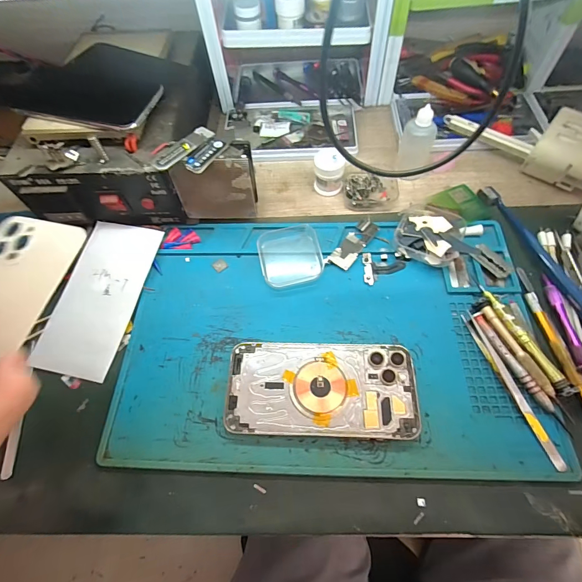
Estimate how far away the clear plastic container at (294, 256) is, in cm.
35.4
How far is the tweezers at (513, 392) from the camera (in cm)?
28.2
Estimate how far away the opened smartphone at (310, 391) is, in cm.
29.1
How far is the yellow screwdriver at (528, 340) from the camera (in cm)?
30.0
